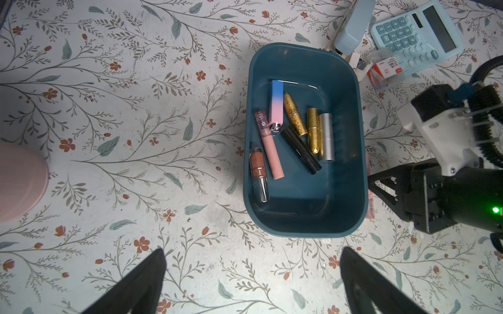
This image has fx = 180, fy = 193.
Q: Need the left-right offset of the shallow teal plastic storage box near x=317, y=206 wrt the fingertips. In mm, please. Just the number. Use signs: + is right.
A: 105
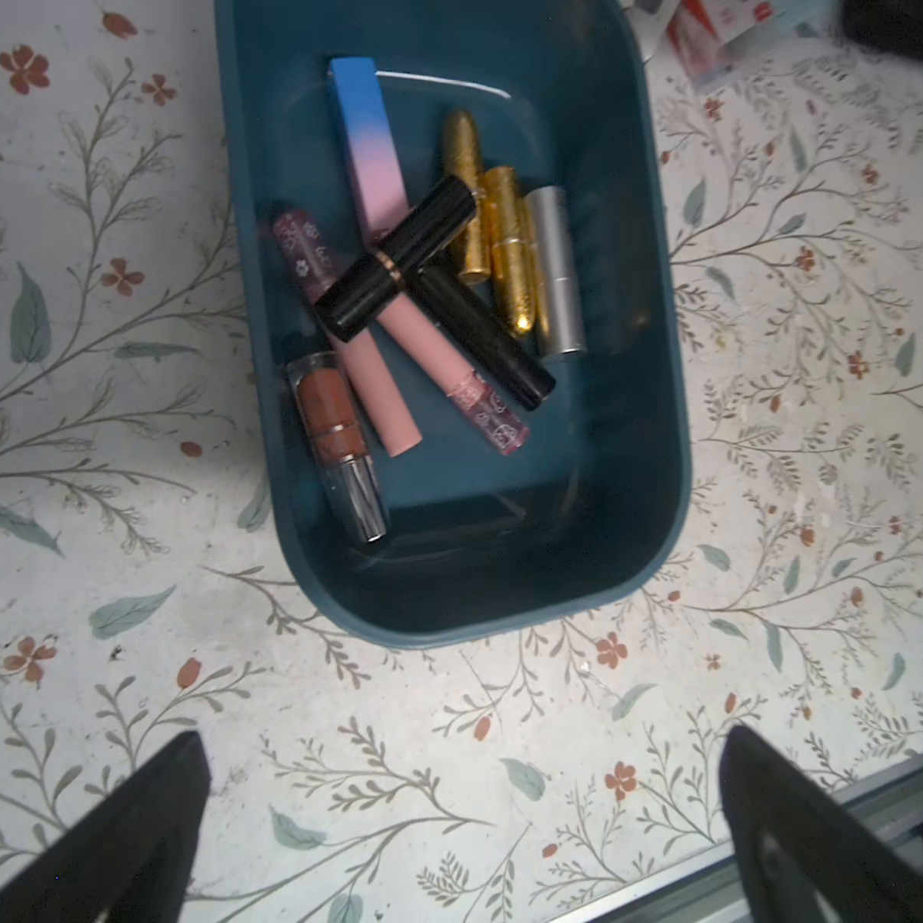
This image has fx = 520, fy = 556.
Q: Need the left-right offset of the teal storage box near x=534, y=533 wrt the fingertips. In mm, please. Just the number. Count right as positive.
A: 37
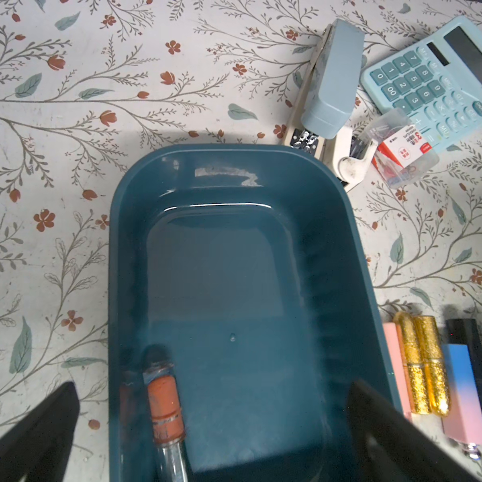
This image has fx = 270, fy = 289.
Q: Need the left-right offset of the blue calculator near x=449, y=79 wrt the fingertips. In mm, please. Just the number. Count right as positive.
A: 278
